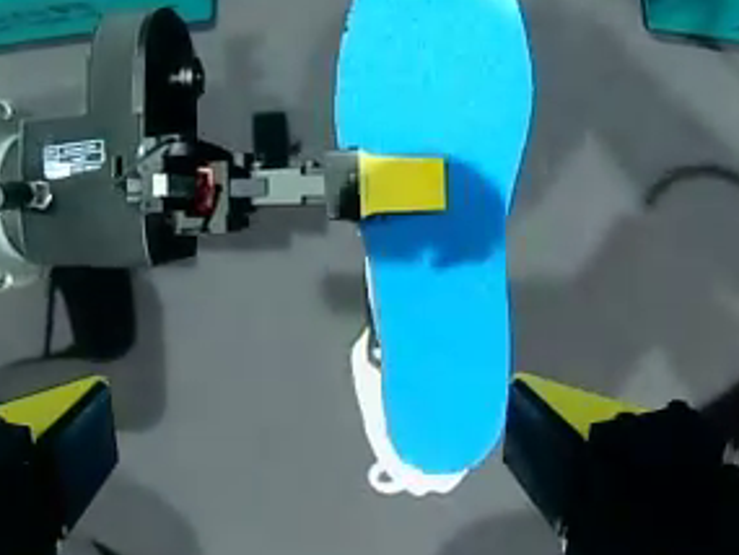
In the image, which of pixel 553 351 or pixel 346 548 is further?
pixel 346 548

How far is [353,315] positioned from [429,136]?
27.2 cm

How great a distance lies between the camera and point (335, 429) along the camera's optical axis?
1.634 feet

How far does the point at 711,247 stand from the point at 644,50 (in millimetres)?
193

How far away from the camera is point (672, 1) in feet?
1.174

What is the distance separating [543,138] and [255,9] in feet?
0.908

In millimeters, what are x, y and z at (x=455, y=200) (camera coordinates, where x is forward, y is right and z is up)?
(228, 36, 31)

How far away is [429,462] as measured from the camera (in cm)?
25.5

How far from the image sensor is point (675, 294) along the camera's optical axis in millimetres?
459

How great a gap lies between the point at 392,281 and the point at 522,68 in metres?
0.109

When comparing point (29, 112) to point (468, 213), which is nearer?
point (468, 213)

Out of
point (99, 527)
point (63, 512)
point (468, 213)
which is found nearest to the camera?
point (63, 512)

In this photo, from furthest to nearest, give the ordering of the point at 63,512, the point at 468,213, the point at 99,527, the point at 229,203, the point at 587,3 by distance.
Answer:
1. the point at 99,527
2. the point at 587,3
3. the point at 468,213
4. the point at 229,203
5. the point at 63,512

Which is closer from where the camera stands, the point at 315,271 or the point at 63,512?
the point at 63,512

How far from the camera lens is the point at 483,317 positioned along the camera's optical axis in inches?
9.36

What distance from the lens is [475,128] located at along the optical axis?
0.738 ft

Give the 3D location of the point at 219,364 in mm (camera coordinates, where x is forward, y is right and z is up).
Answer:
(494, -137, -83)

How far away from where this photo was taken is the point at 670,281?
0.457m

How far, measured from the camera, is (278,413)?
1.636 feet

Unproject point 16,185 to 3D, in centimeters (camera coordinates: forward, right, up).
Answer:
(17.3, -13.1, 3.1)

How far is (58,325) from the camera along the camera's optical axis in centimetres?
50.0

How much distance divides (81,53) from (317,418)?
1.376 feet

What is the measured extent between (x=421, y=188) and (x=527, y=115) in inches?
2.41
